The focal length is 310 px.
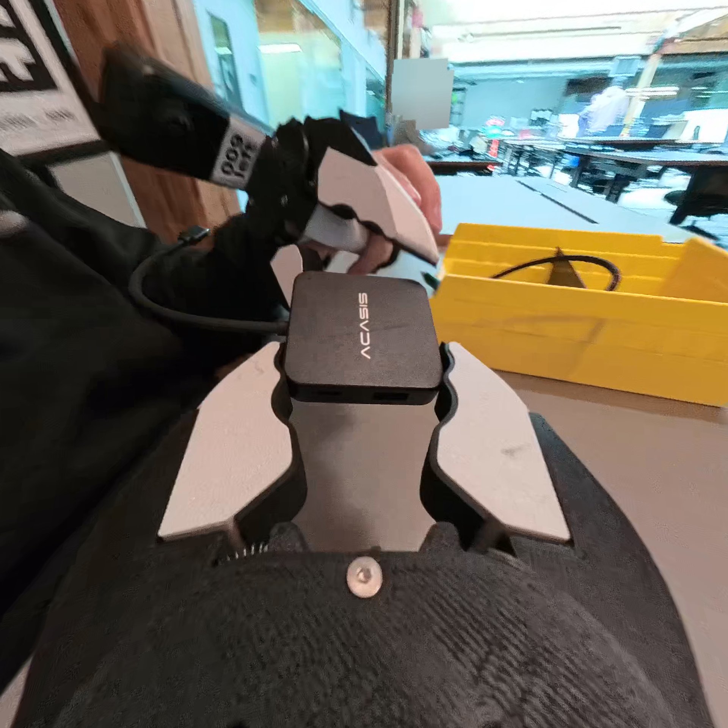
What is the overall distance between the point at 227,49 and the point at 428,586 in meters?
5.365

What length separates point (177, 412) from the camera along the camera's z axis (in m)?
0.268

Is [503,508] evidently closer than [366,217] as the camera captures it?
Yes

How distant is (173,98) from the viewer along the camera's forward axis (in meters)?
0.147

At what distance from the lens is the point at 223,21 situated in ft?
11.272

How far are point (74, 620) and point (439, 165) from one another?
10.131 ft

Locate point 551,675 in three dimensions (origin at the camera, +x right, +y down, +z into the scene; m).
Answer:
(0.025, 0.041, 0.040)

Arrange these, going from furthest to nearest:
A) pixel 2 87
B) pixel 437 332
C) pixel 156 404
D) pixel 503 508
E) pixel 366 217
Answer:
pixel 2 87, pixel 437 332, pixel 156 404, pixel 366 217, pixel 503 508

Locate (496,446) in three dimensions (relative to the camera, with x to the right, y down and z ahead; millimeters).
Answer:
(34, 21, 78)

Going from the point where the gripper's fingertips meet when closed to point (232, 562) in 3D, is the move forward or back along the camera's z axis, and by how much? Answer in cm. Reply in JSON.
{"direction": "back", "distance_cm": 9.3}

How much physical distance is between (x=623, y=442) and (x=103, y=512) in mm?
383

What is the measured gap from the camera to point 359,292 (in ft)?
0.441

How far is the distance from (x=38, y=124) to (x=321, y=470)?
0.736 m

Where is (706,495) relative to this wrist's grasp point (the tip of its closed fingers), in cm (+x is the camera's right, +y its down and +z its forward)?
(24.0, 10.0, 7.0)

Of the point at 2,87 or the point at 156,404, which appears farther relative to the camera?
the point at 2,87

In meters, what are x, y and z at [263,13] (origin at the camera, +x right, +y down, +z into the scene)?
(-1.324, -4.615, 4.016)

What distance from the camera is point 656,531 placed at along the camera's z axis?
0.642ft

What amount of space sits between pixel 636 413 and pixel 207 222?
83.9cm

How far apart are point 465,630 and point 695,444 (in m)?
0.331

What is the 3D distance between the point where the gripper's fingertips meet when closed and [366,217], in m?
0.064

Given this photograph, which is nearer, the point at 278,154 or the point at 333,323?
the point at 333,323

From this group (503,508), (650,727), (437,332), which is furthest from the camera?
(437,332)

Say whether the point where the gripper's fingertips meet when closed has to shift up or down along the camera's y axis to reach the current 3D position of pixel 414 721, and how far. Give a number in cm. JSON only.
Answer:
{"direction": "down", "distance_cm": 5.2}

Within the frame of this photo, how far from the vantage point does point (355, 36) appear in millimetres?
4957

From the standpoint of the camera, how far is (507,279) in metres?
0.450

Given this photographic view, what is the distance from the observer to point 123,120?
14.0 cm

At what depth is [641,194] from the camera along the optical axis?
383.8 centimetres
